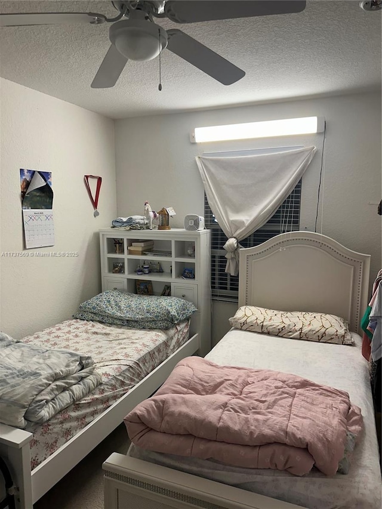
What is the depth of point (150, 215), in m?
3.494
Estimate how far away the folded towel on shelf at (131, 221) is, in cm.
359.0
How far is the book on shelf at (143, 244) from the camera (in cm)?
362.3
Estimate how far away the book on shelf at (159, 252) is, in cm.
363.1
